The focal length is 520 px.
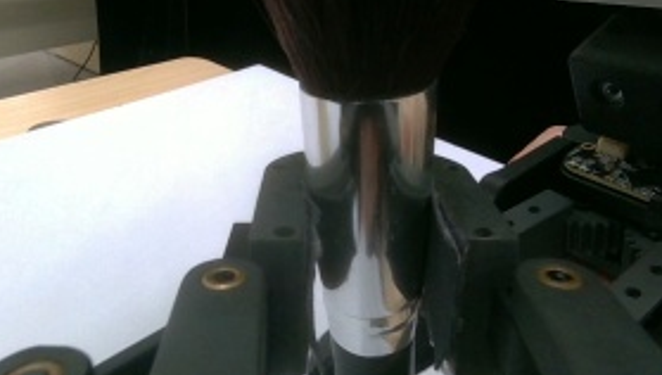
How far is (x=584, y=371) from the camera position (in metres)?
0.056

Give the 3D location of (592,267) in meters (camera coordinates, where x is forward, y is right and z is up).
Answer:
(0.161, 0.080, -0.024)

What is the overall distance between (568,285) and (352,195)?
33mm

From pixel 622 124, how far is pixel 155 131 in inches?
14.09

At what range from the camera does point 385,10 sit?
68 mm

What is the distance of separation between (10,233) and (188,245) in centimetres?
10.0

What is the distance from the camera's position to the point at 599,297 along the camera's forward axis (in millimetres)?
68

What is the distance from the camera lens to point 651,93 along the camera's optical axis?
0.134m

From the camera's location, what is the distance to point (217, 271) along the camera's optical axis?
74 mm

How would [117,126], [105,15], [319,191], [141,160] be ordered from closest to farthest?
[319,191], [141,160], [117,126], [105,15]

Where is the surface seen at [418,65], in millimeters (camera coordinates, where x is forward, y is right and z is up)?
(74, 13, 18)

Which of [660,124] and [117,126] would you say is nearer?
[660,124]

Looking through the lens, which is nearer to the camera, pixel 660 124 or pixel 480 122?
pixel 660 124

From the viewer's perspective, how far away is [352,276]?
9.0 cm

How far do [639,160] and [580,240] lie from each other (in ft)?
0.095

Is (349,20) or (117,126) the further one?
(117,126)

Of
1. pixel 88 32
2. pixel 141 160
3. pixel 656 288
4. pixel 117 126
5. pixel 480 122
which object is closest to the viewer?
pixel 656 288

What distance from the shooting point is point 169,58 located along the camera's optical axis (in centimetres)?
143.3

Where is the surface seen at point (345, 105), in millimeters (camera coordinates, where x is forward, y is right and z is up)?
(77, 2, 12)

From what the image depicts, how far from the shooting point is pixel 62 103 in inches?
18.43

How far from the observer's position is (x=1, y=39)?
1.409m

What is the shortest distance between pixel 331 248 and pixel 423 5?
0.042m

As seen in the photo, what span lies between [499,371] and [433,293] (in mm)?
16
